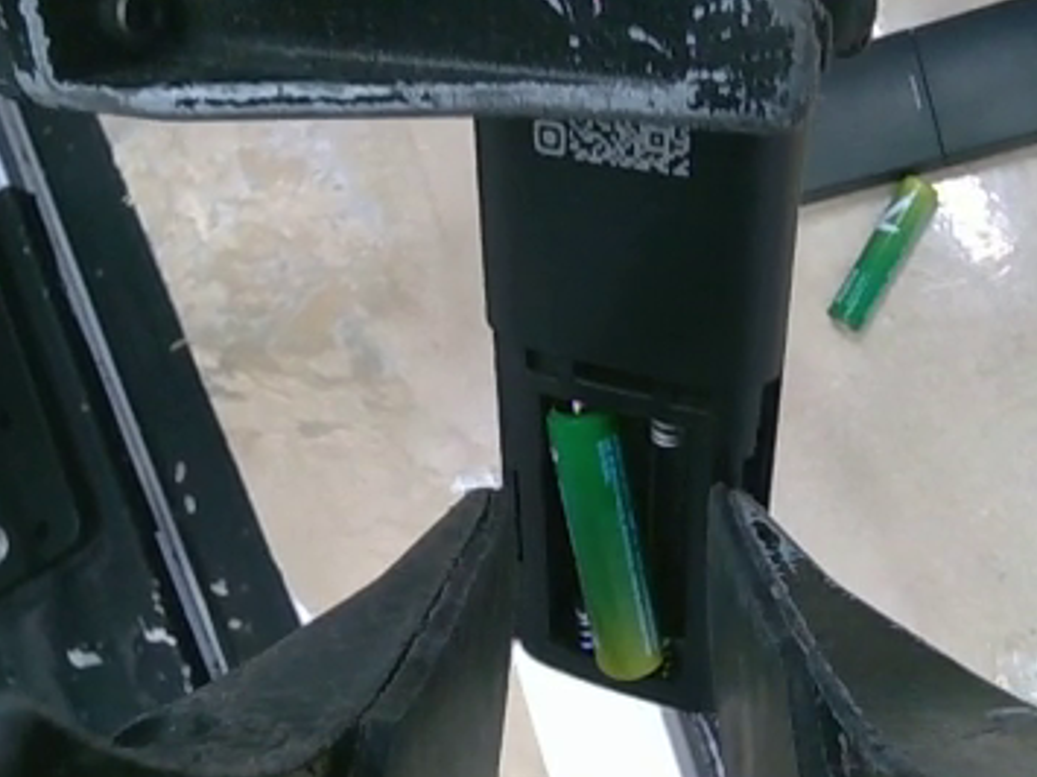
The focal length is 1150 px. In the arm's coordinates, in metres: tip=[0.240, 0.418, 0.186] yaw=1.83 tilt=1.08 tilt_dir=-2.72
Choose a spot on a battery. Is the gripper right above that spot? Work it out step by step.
Battery: pixel (582, 439)
Going straight down, the gripper lands at: (609, 510)
Gap right in the picture ~ -0.003 m
Gap up in the picture ~ 0.009 m
Picture right, in the arm's axes = (cos(yaw), sin(yaw)) = (cos(1.83), sin(1.83)) = (-0.256, 0.967)
Picture up, in the arm's axes = (-sin(yaw), cos(yaw)) = (-0.967, -0.256)
Move = gap right * picture right + gap up * picture up = -0.003 * (-0.256, 0.967) + 0.009 * (-0.967, -0.256) = (-0.008, -0.005) m
Goal = tip + move = (0.240, 0.418) + (-0.008, -0.005) = (0.232, 0.413) m
Length of the move = sqrt((-0.008)**2 + (-0.005)**2) = 0.009 m
Lined up (within 0.02 m)? 0.009 < 0.02, so yes
